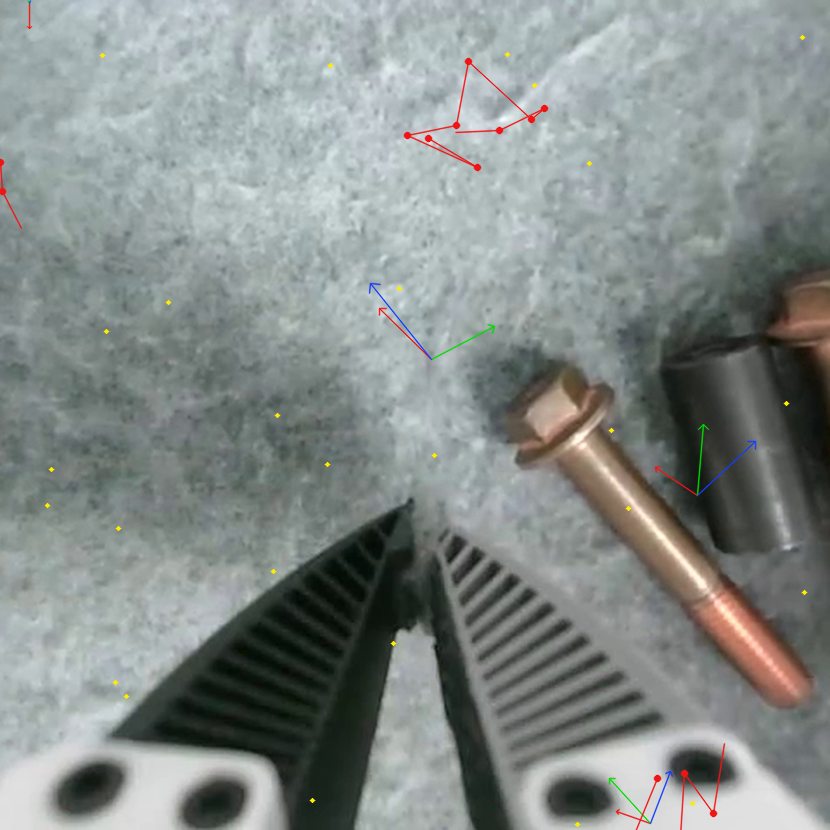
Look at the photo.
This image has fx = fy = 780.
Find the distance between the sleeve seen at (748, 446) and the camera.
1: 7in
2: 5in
2
